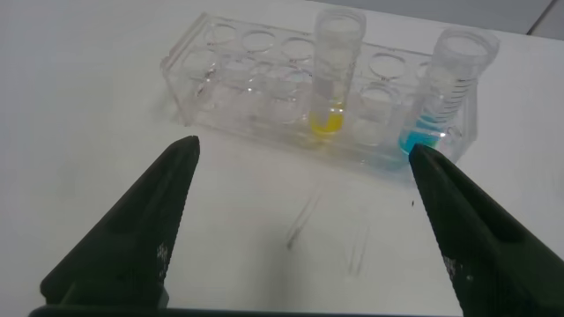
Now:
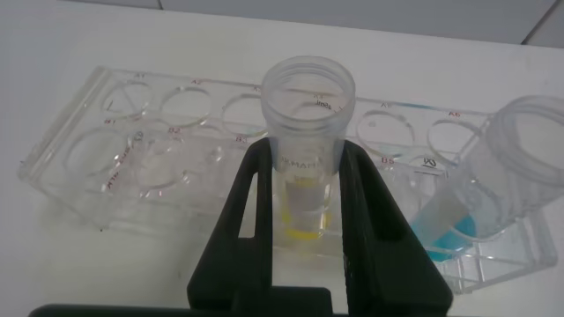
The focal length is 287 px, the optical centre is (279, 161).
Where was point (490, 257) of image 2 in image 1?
hidden
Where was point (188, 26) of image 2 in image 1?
out of view
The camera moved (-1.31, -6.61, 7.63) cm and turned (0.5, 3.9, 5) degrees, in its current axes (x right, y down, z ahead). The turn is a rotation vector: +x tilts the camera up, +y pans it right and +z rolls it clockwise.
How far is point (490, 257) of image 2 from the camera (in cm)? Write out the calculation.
Same point in image 1: hidden, so can't triangulate
Depth ≈ 18.7 cm
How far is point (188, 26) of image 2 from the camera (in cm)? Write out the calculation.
Same point in image 1: out of view, so can't triangulate
Depth ≈ 33.1 cm
